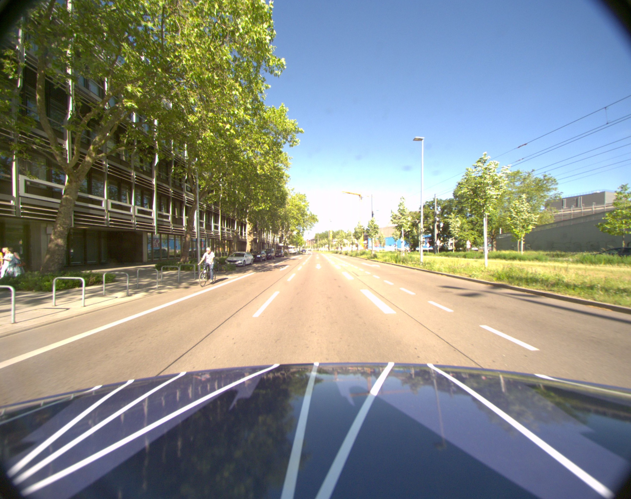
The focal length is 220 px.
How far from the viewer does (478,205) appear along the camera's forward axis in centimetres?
1157

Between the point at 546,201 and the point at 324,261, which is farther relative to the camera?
the point at 546,201

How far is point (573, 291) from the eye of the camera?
6.46 meters

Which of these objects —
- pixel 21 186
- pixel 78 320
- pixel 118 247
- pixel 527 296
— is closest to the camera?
pixel 78 320

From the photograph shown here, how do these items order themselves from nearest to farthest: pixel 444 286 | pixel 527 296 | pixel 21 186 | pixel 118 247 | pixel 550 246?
pixel 527 296, pixel 444 286, pixel 21 186, pixel 118 247, pixel 550 246

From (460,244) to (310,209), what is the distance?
3709 centimetres

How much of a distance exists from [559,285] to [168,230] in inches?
1138

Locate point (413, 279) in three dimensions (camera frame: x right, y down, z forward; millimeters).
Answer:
(4813, 1357, 11043)

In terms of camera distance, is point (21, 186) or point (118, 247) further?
point (118, 247)

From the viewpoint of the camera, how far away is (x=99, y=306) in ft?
23.3

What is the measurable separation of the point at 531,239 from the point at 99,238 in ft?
207

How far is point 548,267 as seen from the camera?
13.0 m

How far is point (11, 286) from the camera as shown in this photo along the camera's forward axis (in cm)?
856

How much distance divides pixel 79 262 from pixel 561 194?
8435 cm

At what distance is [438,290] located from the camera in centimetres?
832

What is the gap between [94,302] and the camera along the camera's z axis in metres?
7.58

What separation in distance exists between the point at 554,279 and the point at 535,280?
86 centimetres

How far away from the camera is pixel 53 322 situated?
5564 millimetres

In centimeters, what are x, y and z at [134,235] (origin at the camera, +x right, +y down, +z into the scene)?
(-1754, -158, 2128)

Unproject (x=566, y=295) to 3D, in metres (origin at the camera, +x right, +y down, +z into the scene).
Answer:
(6.75, 1.18, 5.98)

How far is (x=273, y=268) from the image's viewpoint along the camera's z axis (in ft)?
65.7

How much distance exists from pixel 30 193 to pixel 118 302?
12.4 m
